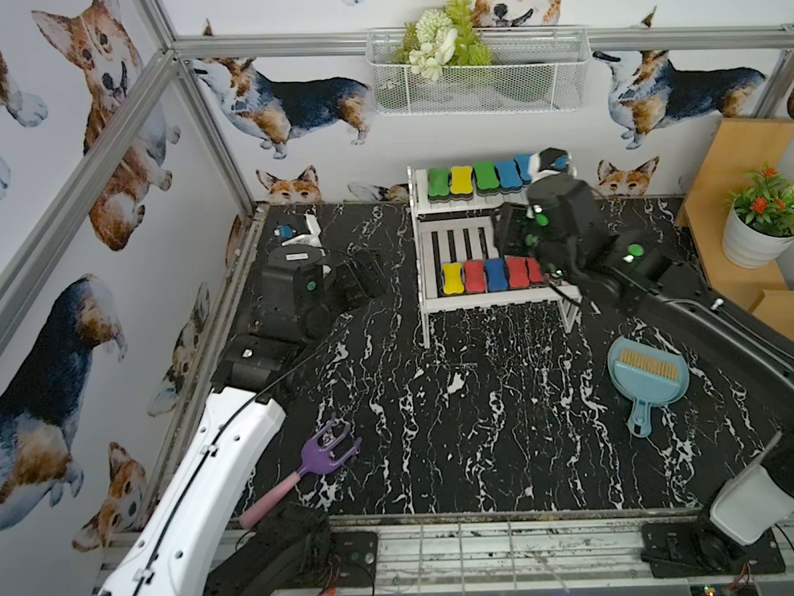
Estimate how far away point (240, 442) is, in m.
0.453
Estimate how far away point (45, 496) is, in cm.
65.0
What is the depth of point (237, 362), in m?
0.498
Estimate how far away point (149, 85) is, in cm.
84.9
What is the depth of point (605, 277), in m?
0.517
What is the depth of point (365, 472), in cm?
83.6
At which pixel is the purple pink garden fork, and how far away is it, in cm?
(318, 457), 85.2 cm
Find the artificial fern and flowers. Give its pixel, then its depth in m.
(438, 41), 0.805 m
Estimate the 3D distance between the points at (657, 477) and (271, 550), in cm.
60.3
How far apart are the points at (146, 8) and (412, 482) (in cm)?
93.3
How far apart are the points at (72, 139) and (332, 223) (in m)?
0.550
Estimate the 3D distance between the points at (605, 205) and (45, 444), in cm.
113.5
